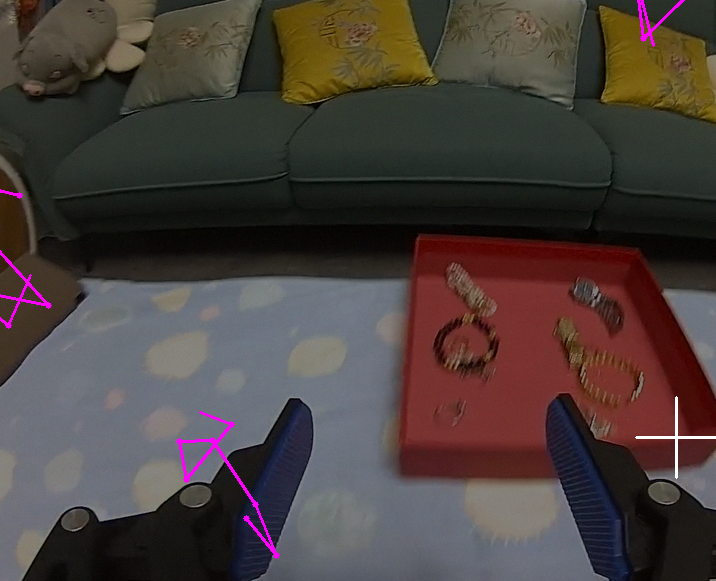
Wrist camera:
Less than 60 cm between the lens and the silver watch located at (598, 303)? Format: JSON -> {"result": true}
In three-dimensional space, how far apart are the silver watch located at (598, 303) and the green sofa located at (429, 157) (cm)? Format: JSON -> {"result_cm": 55.9}
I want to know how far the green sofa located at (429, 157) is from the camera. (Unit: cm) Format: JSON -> {"result_cm": 87.8}
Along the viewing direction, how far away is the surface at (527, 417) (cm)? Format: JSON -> {"result_cm": 31.9}
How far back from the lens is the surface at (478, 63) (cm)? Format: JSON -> {"result_cm": 111.4}
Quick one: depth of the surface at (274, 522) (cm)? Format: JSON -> {"result_cm": 8.4}
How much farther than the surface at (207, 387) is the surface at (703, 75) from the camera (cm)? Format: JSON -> {"result_cm": 60.9}
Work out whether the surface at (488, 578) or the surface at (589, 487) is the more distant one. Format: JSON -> {"result": "surface at (488, 578)"}
